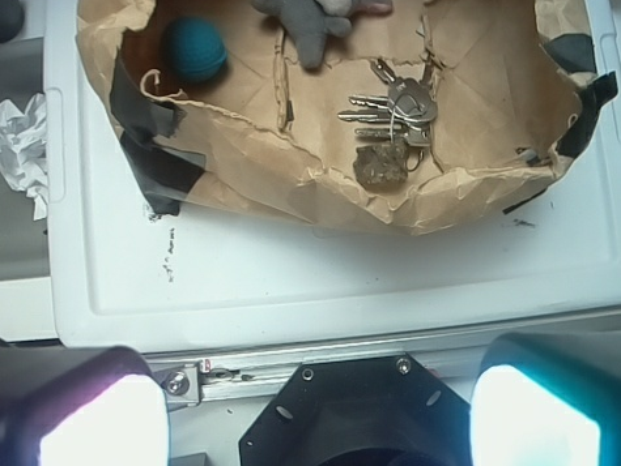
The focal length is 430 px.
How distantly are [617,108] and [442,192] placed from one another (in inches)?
8.69

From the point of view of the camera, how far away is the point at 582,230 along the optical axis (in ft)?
0.942

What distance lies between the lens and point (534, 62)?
281 mm

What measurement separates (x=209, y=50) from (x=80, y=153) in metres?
0.117

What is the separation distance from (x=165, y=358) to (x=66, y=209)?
123 mm

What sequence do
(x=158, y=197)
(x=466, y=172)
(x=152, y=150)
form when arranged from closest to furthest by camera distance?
(x=466, y=172), (x=152, y=150), (x=158, y=197)

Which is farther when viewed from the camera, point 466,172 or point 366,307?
point 366,307

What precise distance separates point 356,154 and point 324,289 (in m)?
0.093

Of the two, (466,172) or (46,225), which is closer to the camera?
(466,172)

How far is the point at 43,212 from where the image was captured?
320 mm

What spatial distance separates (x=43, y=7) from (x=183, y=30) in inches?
5.74

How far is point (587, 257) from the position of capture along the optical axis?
286 mm

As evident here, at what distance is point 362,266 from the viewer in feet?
0.943

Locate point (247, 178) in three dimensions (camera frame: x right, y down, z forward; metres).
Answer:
(-0.027, -0.024, 0.188)

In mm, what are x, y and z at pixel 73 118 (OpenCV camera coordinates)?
(-167, -81, 293)

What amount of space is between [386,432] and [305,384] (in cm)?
7.4

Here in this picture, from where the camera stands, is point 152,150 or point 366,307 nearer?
point 152,150

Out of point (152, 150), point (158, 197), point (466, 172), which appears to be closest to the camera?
point (466, 172)

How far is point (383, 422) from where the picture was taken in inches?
8.92

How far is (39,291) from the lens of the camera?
11.87 inches

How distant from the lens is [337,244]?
11.35 inches

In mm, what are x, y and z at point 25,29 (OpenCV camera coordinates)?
(-223, -160, 314)

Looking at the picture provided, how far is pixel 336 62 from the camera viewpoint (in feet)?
0.976
